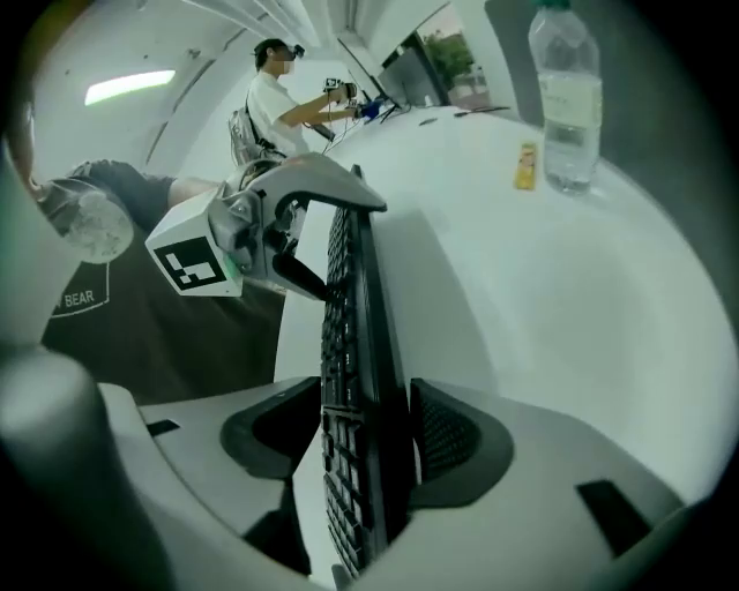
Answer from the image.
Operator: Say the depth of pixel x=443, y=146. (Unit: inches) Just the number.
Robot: 10.7
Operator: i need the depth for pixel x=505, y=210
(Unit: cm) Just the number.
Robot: 17.6
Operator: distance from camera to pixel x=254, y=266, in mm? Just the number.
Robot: 158
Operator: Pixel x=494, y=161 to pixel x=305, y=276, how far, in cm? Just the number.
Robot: 33.5
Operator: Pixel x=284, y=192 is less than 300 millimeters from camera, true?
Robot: Yes
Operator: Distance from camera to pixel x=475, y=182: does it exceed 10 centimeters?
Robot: Yes
